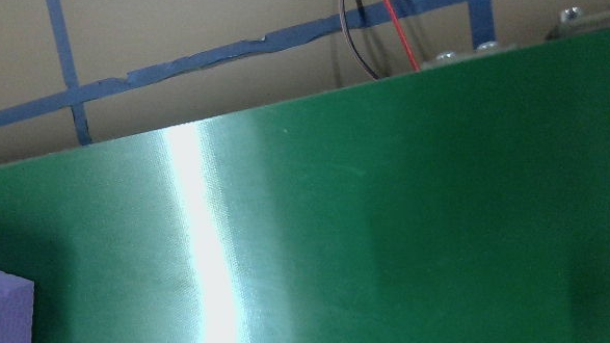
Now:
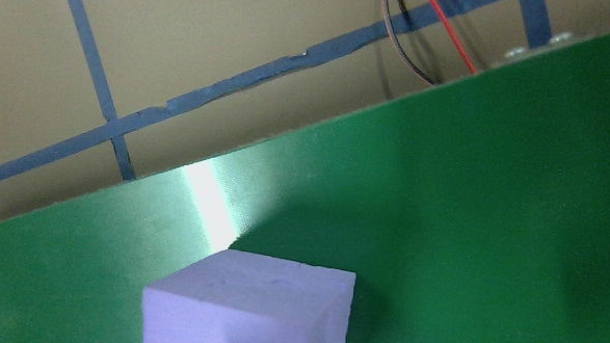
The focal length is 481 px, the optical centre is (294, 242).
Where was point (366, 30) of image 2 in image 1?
[323, 22]
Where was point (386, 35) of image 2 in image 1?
[340, 29]
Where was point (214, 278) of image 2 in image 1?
moved
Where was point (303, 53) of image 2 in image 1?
[262, 39]
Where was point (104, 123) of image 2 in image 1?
[64, 89]
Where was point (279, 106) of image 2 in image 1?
[235, 88]
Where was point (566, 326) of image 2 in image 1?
[472, 316]
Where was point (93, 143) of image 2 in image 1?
[52, 109]
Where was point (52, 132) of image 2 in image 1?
[12, 94]
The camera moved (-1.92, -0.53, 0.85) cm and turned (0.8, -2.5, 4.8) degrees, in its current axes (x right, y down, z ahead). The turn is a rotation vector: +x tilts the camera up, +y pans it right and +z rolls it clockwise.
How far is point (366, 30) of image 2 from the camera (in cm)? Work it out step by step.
Same point in image 1: (323, 22)
Lens distortion: small
With the camera's turn undone = (323, 22) rotated by (-0.8, 2.5, -4.8) degrees = (326, 27)
Parallax in x = 326 - 366 = -40 px
Pixels from centre = 326 - 294 = 32 px
Depth = (focal length * move right - pixels from centre * move ahead) / parallax = (481 * (-1.92) - 32 * 0.85) / (-40) = (-923.52 - 27.2) / (-40) = -950.72 / (-40) = 23.8 cm
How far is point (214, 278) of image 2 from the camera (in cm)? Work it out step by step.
Same point in image 1: it moved, so can't triangulate
Depth: about 18.0 cm
